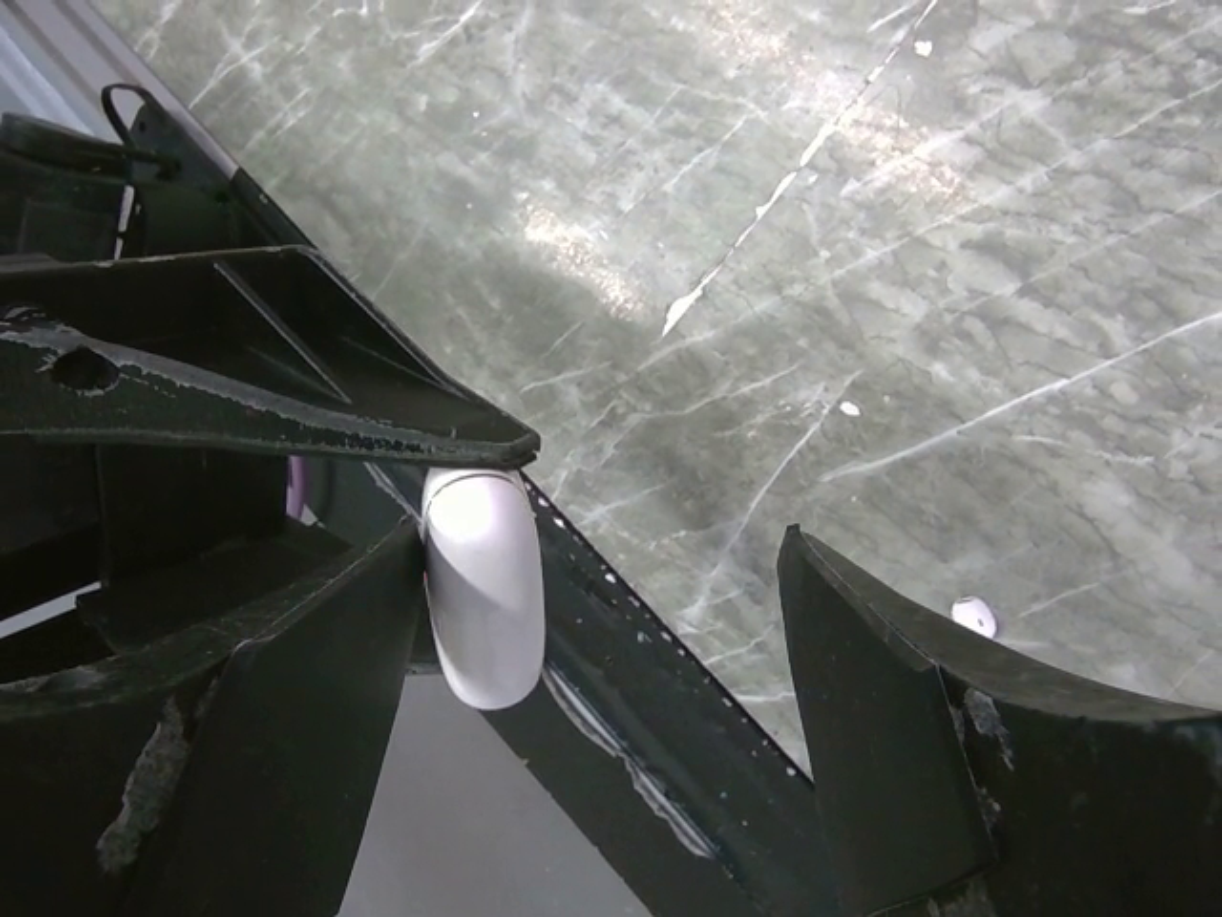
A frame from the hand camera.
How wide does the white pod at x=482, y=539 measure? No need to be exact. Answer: 2 cm
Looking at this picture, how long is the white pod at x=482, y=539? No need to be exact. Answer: 5 cm
